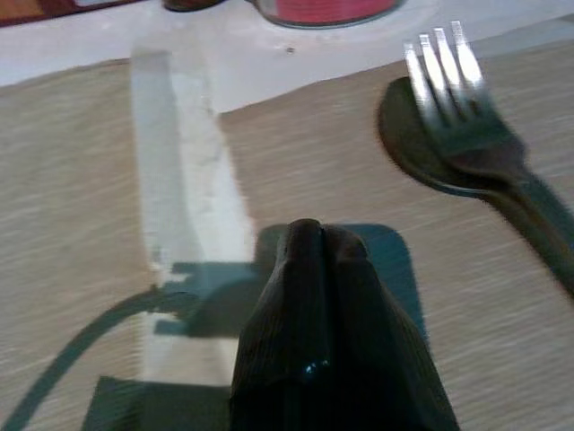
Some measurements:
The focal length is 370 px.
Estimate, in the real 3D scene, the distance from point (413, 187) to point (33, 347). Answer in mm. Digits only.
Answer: 133
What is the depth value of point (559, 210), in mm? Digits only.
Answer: 111
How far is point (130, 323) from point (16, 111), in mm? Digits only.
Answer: 174
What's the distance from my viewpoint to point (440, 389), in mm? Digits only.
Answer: 67
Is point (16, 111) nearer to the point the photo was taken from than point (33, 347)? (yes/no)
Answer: no
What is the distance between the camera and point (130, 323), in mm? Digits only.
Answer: 110
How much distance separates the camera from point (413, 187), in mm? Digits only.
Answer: 129
